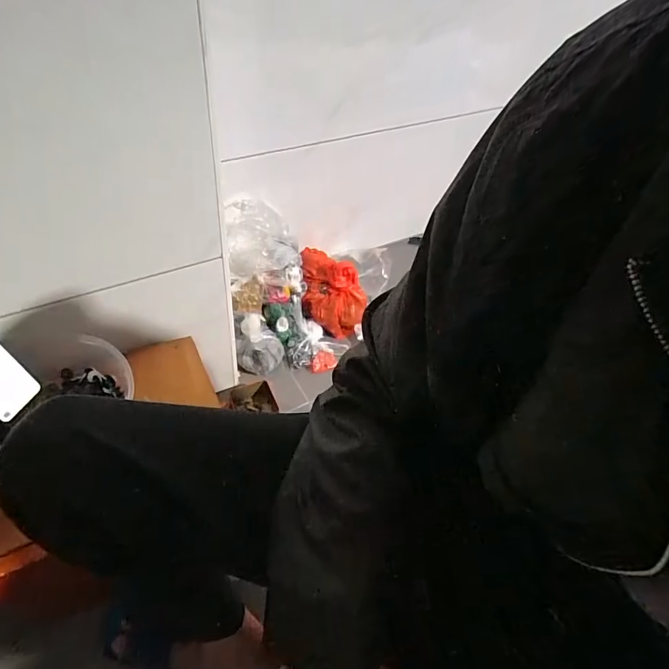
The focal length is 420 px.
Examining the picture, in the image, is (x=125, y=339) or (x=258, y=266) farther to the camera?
(x=258, y=266)

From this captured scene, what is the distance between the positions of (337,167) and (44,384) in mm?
880

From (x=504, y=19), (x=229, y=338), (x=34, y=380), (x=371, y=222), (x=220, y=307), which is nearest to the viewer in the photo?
(x=34, y=380)

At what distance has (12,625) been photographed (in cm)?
63.5

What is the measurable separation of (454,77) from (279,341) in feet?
2.931

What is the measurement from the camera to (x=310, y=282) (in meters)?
1.170

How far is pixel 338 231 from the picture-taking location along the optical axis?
1.398m

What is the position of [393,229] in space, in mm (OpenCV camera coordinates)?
(209, -386, 1556)

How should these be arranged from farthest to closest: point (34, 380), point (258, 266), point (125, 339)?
1. point (258, 266)
2. point (125, 339)
3. point (34, 380)

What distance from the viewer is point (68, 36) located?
436 millimetres

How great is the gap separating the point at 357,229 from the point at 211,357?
29.61 inches

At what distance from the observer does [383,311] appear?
1.159 feet

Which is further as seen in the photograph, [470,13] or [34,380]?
[470,13]

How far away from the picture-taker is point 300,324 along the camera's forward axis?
1103 millimetres

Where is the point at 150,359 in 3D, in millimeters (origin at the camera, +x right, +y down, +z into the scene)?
(-311, 41, 675)

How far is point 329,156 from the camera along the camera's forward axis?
1074 mm

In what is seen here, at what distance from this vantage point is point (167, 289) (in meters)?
0.691

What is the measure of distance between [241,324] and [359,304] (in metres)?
0.317

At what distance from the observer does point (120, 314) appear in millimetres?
674

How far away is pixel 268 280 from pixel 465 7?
798mm

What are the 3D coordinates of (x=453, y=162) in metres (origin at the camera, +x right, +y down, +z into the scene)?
(0.381, -0.565, 1.404)

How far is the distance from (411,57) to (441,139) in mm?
303

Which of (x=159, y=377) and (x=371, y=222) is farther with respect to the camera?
(x=371, y=222)
